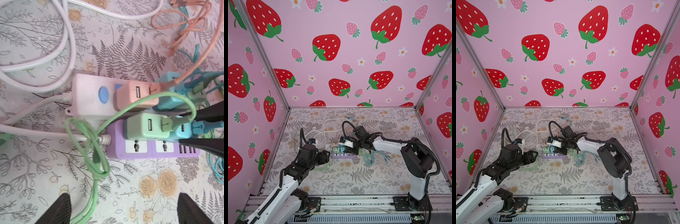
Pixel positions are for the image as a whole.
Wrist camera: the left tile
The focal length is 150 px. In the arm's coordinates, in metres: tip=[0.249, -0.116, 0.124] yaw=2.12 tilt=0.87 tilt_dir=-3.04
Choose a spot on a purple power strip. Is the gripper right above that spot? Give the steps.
Purple power strip: at (116, 137)
Where the gripper would land: (80, 183)
Gap right in the picture ≈ 0.034 m
Gap up in the picture ≈ 0.051 m
Picture right, in the arm's axes = (cos(yaw), sin(yaw)) = (cos(2.12), sin(2.12)) = (-0.522, 0.853)
Picture up, in the arm's axes = (-sin(yaw), cos(yaw)) = (-0.853, -0.522)
Move = gap right × picture right + gap up × picture up = 0.034 × (-0.522, 0.853) + 0.051 × (-0.853, -0.522) = (-0.061, 0.002) m
New position = tip + move = (0.249, -0.116) + (-0.061, 0.002) = (0.188, -0.114) m
Distance to move = √((-0.061)² + 0.002²) = 0.061 m
Lined up (within 0.02 m)? 0.061 ≥ 0.02, so no
